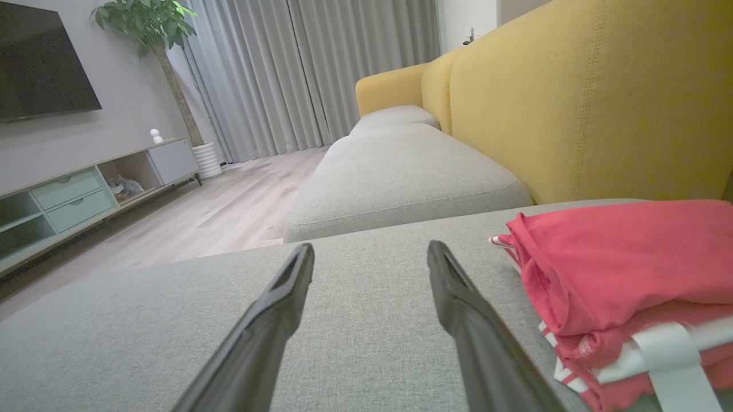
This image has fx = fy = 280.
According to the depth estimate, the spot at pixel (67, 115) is 2014 millimetres from the camera.
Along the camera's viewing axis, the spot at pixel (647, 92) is 409 millimetres out.
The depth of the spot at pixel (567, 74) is 468 millimetres.
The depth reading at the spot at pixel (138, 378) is 238 millimetres.
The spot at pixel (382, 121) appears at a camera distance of 1867 millimetres.
